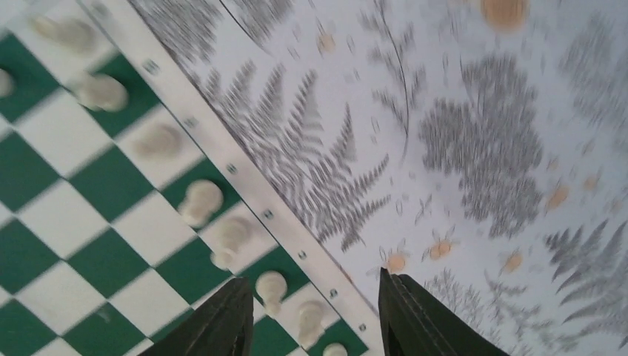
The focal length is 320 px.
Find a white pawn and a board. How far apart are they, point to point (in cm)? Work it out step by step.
White pawn: at (271, 285), depth ≈ 21.0 cm
Board: at (109, 274), depth ≈ 20.1 cm
Difference in the image plane ≈ 10.3 cm
Depth difference = 21.0 - 20.1 = 0.9 cm
Total distance = √(difference in the image plane² + depth difference²) = √(10.3² + 0.9²) = 10.3 cm
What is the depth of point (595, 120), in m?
0.224
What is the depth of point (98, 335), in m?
0.209
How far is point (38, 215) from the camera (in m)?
0.188
